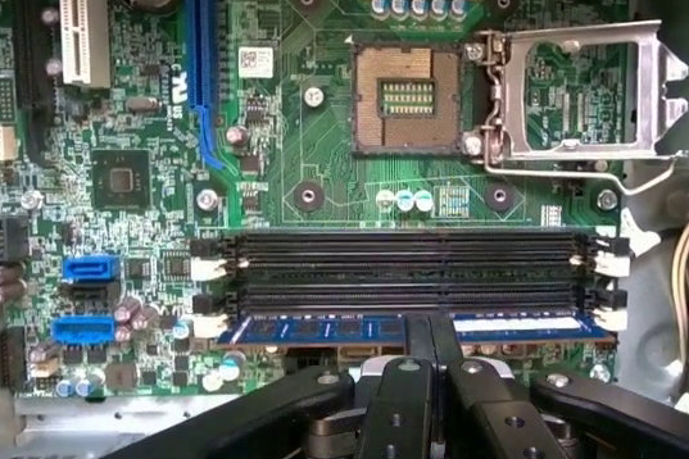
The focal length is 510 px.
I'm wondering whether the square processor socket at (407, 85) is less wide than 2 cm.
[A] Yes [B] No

[B]

